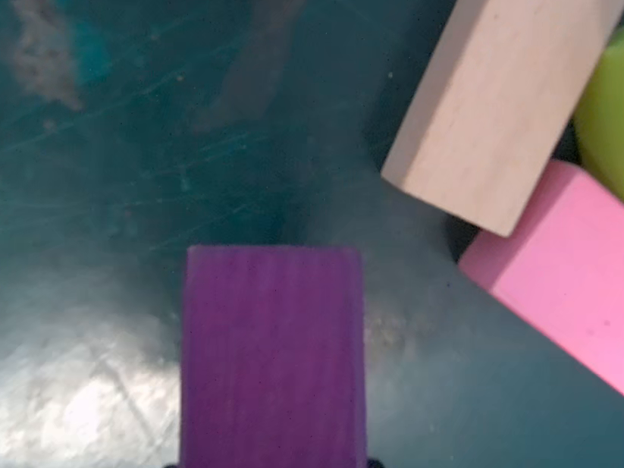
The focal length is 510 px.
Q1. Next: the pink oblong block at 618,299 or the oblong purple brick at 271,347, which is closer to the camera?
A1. oblong purple brick

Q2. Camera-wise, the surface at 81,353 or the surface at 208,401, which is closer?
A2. surface at 208,401

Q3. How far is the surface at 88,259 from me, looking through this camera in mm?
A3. 105

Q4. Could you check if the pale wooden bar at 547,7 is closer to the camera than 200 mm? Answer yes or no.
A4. Yes.

